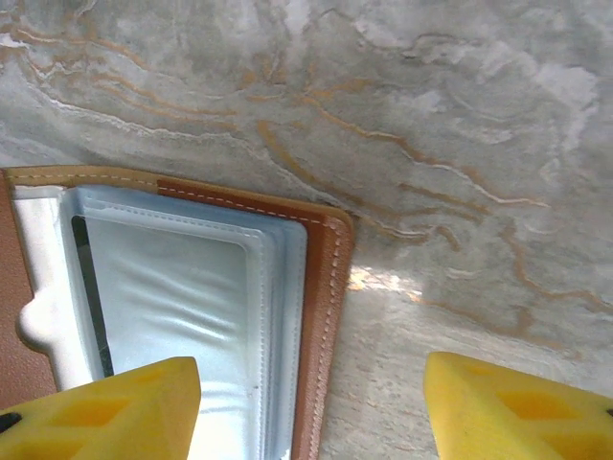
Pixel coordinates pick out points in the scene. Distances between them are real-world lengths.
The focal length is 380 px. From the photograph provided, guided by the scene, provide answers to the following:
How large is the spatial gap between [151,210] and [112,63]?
4.2cm

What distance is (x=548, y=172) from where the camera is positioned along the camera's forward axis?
3.33 inches

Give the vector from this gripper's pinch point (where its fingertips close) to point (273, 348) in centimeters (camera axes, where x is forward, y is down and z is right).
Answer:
(1.1, -0.3, -1.1)

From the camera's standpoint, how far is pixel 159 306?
0.10 m

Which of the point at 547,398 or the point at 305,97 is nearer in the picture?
the point at 547,398

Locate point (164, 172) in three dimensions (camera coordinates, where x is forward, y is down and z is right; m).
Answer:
(0.109, -0.017, -0.042)

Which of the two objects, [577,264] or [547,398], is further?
[577,264]

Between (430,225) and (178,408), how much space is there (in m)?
0.07

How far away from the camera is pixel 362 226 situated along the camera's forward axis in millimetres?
100

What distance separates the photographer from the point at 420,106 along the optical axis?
3.39 inches

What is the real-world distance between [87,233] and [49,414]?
0.05 m

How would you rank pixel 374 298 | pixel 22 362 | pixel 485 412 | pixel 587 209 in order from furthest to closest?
1. pixel 22 362
2. pixel 374 298
3. pixel 587 209
4. pixel 485 412

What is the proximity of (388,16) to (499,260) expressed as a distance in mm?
64

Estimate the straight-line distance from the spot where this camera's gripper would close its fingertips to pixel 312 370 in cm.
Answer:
3.0

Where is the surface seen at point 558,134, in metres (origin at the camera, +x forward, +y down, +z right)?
(0.081, -0.021, 0.055)

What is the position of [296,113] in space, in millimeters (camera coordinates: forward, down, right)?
(93, -29, -3)

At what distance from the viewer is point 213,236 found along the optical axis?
0.09 meters

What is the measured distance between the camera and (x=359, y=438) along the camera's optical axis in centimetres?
13.1

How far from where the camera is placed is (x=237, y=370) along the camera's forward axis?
107 mm

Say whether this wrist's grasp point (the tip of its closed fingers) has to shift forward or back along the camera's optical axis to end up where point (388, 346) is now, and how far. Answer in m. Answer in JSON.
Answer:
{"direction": "forward", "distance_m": 0.020}

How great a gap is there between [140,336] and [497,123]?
0.366 ft

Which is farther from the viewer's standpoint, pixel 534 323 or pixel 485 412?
pixel 534 323

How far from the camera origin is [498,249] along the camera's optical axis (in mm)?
94

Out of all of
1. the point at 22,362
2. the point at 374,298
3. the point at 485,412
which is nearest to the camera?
the point at 485,412

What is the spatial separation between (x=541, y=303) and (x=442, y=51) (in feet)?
0.22

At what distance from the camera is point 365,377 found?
0.12 metres

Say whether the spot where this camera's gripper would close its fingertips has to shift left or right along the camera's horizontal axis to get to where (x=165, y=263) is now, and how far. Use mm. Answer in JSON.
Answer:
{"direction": "left", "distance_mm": 39}
